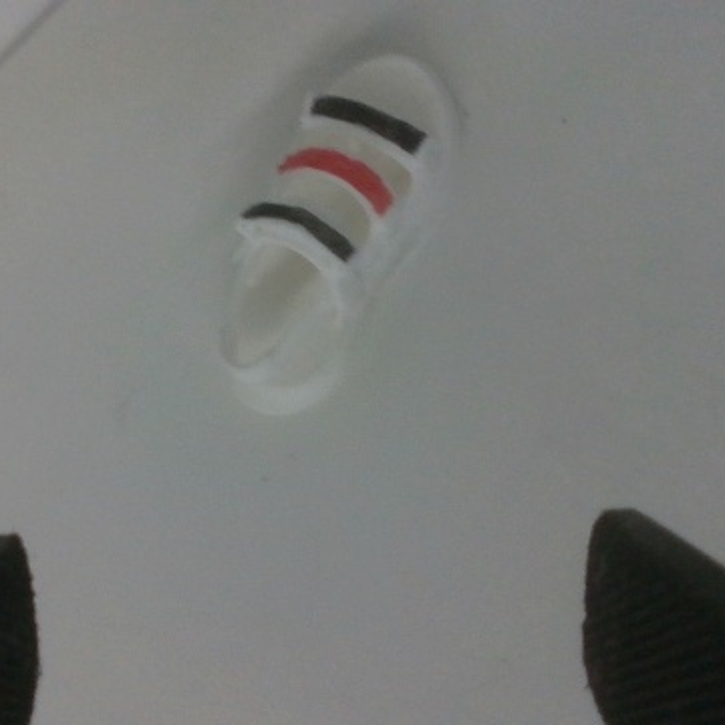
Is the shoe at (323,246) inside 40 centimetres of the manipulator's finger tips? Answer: Yes.
